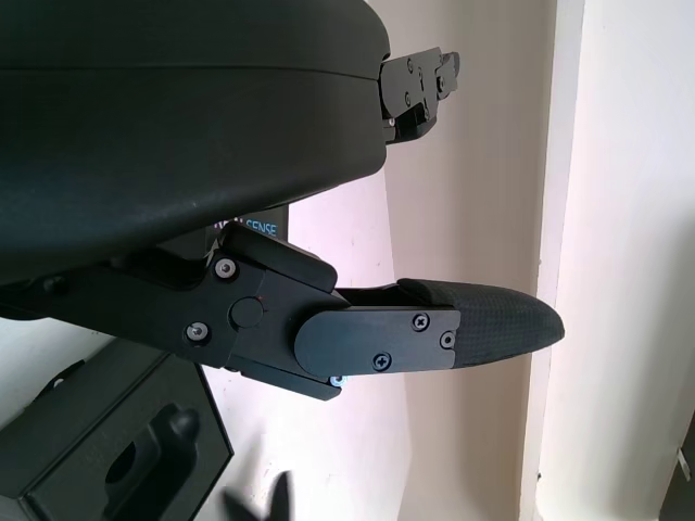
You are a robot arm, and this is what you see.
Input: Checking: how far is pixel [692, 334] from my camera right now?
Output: 451 millimetres
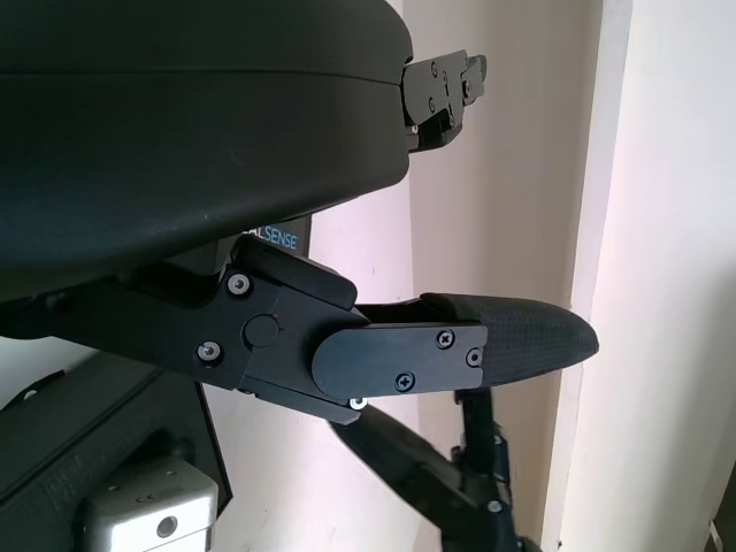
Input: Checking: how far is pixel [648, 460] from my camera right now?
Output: 505 millimetres
